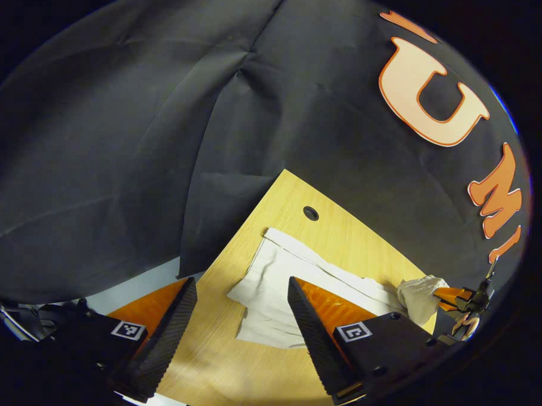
**what is distance between point (168,329) and point (322,322)
[A] 3.2 inches
[B] 1.5 inches
[C] 6.9 inches
[D] 15.1 inches**
A

**Which is nearest the camera out of point (303,312) and point (319,324)?
[A] point (319,324)
[B] point (303,312)**
A

**Tell me the distance from the viewpoint to point (322,322).
[A] 9.5 inches
[B] 5.6 inches
[C] 3.2 inches**
C

**So how far away from us is point (138,304) in this picture?
[A] 3.1 inches
[B] 1.7 inches**
A

